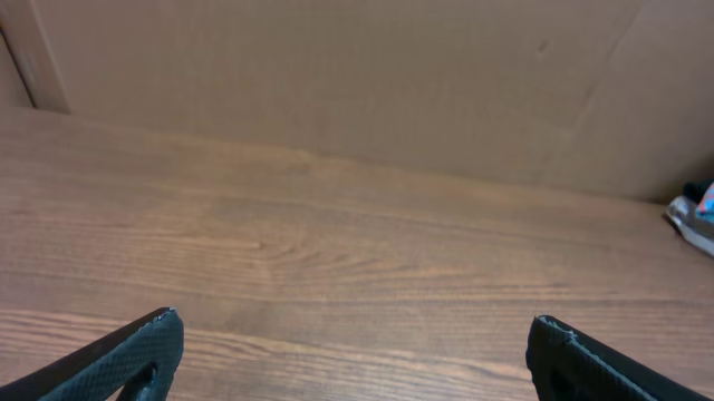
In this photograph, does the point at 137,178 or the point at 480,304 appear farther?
the point at 137,178

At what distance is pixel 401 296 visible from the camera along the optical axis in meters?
0.384

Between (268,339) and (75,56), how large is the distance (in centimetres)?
54.0

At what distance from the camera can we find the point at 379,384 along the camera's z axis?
0.980ft

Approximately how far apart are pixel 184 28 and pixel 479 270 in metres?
0.519

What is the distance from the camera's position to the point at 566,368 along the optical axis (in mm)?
79

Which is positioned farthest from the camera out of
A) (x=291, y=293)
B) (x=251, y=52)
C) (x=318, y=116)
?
(x=318, y=116)

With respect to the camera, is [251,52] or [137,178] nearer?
[137,178]

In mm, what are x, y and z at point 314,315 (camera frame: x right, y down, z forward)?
(-42, 109, 346)

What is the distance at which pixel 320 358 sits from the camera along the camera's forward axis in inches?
12.22

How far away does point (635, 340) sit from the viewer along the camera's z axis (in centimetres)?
38.3

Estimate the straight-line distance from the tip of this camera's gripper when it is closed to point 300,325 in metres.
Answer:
0.257

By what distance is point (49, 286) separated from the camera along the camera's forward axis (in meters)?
0.326

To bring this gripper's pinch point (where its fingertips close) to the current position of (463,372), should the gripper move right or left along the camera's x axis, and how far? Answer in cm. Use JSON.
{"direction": "right", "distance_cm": 9.4}

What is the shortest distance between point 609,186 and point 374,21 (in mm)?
518

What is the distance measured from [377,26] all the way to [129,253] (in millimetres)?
418

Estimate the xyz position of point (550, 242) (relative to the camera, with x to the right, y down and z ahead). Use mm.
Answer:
(274, 58, 514)

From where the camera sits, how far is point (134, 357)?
7.6 cm

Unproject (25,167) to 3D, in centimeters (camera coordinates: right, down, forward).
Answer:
(-43.2, -4.4, 46.6)

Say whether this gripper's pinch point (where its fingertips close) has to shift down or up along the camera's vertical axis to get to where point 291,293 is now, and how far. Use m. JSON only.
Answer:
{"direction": "down", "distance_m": 0.059}

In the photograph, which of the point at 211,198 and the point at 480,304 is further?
the point at 211,198

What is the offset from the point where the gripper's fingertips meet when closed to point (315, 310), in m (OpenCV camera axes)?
(-0.041, 0.072, 0.256)

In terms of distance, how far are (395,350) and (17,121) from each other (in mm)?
665

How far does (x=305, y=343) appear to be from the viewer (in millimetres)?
319

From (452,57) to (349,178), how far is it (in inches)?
9.24

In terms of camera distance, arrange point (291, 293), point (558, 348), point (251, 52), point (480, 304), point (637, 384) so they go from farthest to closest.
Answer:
point (251, 52), point (480, 304), point (291, 293), point (558, 348), point (637, 384)

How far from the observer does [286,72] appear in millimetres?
547
